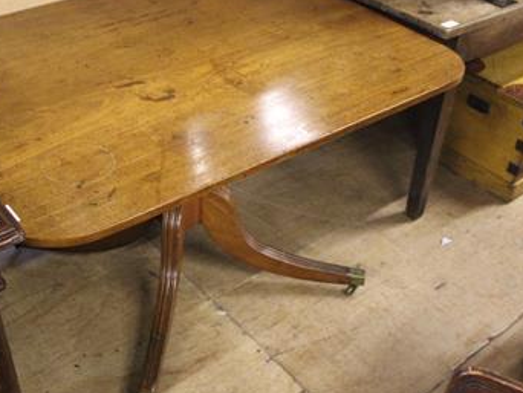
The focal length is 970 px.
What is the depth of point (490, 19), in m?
2.928
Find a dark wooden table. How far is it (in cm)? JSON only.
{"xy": [173, 106], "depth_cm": 249.8}
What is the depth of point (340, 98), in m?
2.563
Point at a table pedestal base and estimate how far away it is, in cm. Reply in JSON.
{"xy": [231, 245], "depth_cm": 273.5}
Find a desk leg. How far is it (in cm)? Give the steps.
Position in the image: (428, 149)
Edges: (412, 219), (441, 94)
Size in the image = √((441 − 412)² + (219 − 94)²) = 128 px
True size ≈ 41.1 cm
Depth = focal length × true size ÷ size in the image = 970 × 41.1 ÷ 128 = 311.5 cm
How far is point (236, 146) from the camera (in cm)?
238.4
